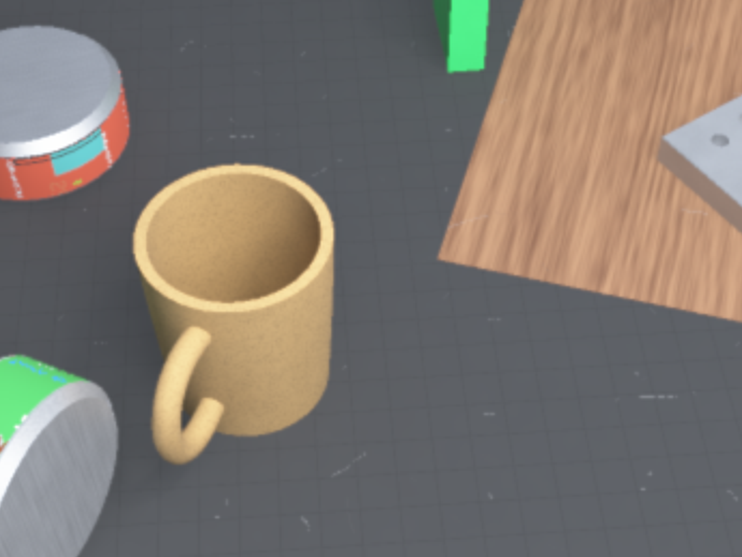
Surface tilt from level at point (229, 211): 88°
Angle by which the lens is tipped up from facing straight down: 41°
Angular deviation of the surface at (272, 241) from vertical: 3°
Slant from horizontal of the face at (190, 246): 87°
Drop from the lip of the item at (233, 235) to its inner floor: 3.0 inches
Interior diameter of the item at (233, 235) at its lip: 2.5 inches
